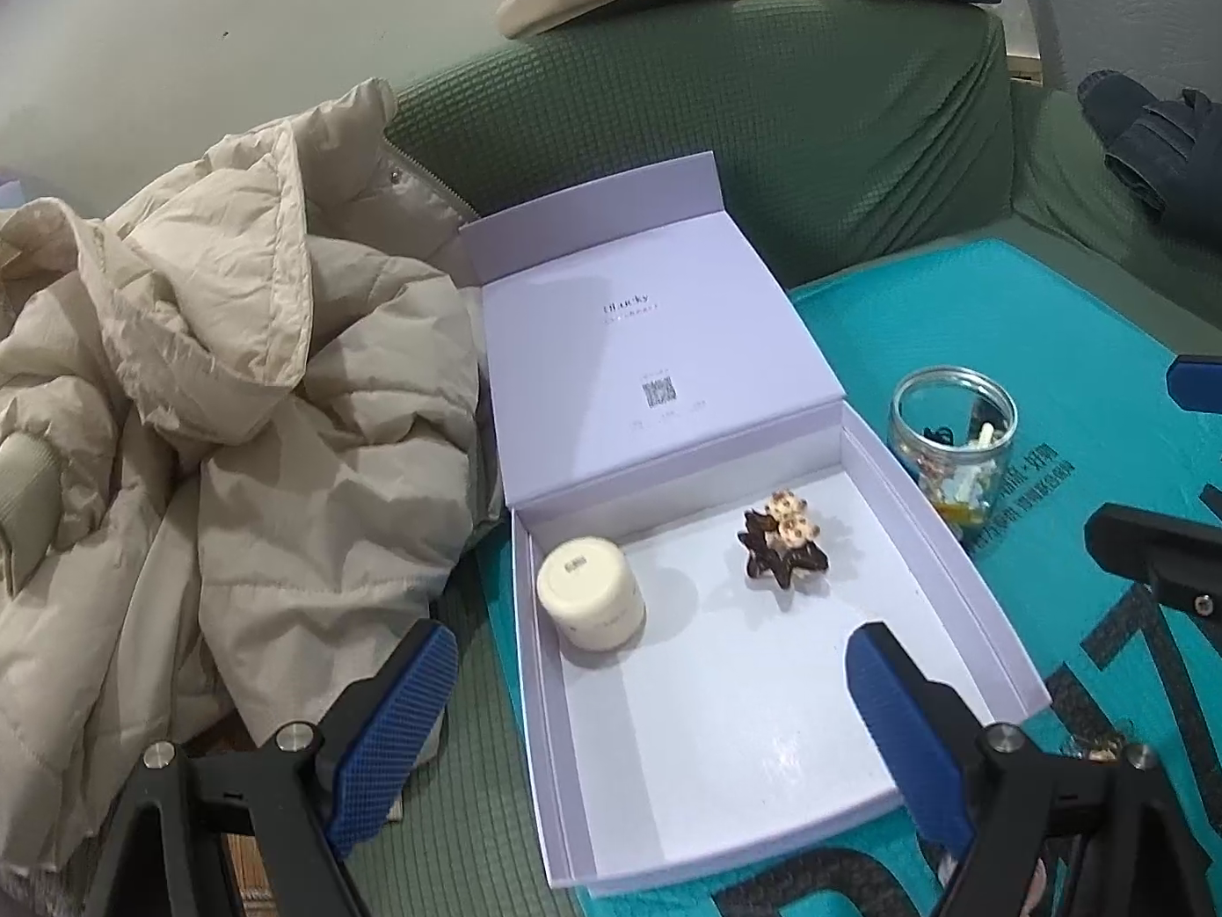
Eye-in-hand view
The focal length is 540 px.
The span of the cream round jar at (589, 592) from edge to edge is 2 inches.
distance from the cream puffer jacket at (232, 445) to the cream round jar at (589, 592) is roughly 9 inches
